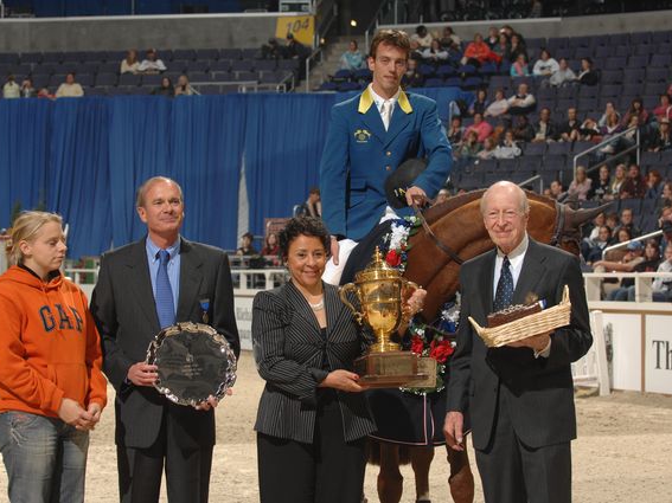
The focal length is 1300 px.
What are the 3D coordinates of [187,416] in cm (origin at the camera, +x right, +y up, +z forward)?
(-56, -62, 492)

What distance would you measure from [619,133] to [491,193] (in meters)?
15.2

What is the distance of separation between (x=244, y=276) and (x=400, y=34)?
44.0ft

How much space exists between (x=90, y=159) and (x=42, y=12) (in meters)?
5.91

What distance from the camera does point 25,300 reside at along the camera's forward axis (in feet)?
15.5

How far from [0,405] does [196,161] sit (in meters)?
21.0

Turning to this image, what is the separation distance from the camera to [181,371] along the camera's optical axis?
4.74 metres

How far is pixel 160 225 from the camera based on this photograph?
16.2ft

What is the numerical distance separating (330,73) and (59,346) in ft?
73.3

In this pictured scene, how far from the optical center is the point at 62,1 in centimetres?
3039

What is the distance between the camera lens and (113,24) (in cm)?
2909

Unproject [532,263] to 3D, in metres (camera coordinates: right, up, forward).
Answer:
(0.67, -0.04, 4.46)

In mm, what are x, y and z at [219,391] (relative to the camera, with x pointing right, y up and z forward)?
(-428, -516, 4797)

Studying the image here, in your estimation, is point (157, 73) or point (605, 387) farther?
point (157, 73)

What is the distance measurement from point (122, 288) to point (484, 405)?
1476 mm

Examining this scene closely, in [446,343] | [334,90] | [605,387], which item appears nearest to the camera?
[446,343]

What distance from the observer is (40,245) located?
4.78 metres

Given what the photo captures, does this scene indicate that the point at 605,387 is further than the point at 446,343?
Yes

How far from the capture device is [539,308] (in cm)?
414

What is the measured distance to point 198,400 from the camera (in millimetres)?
4761

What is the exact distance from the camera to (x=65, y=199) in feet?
87.2

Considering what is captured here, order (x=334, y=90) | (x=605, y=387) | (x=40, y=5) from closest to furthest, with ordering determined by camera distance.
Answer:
(x=605, y=387) → (x=334, y=90) → (x=40, y=5)

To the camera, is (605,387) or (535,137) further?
(535,137)
